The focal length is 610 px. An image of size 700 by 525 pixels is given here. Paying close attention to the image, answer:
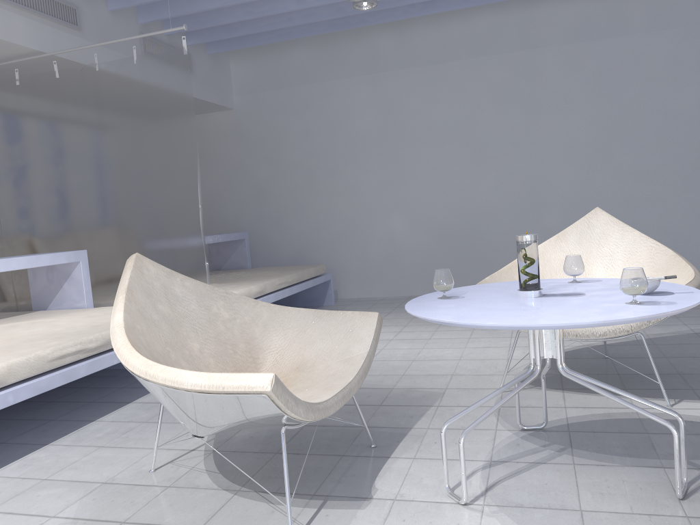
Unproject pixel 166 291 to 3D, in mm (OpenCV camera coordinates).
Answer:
(-616, 98, 2036)

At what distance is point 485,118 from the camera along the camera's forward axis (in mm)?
5500

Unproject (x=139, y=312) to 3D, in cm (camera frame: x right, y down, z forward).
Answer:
(-64, 15, 184)

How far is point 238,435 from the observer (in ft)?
7.80

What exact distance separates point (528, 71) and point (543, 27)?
1.25 feet

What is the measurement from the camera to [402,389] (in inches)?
110

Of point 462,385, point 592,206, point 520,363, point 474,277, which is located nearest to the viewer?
point 462,385

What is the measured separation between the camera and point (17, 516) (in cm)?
184

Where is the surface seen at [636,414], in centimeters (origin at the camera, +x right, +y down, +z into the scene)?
(106, 56, 224)

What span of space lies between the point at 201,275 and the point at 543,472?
7.83 ft

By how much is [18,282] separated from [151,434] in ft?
6.94

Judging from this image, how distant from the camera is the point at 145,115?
357cm

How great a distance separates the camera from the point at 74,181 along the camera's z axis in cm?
381

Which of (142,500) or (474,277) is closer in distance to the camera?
(142,500)

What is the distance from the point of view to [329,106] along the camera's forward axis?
233 inches

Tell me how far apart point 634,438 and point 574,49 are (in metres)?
4.14

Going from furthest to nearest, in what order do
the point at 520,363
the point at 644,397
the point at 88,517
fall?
the point at 520,363, the point at 644,397, the point at 88,517

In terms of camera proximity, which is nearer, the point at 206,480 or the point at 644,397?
the point at 206,480

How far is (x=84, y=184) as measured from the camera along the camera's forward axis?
3780 mm

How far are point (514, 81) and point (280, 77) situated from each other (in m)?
2.25

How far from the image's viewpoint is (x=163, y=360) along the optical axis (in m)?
1.79

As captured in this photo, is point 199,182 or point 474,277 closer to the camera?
point 199,182

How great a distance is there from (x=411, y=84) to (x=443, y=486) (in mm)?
4521
